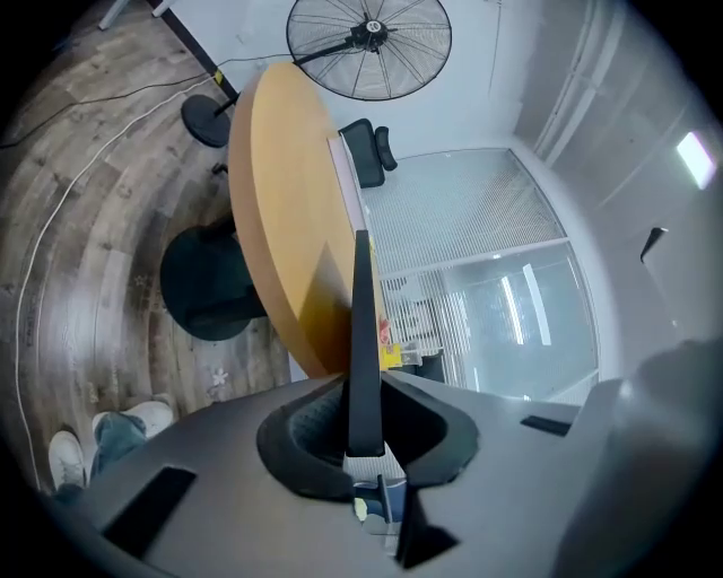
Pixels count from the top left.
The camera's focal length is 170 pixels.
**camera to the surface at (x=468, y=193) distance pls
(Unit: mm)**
About 1118 millimeters from the camera.

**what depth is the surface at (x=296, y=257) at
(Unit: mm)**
Looks like 133 millimeters.

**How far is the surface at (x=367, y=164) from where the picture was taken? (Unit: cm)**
111.1 centimeters, roughly.

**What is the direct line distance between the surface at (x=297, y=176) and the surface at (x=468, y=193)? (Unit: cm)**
Looks like 146.4 centimeters.

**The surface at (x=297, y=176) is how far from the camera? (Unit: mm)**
Roughly 156 millimeters from the viewpoint.

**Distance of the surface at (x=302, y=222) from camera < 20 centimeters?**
yep

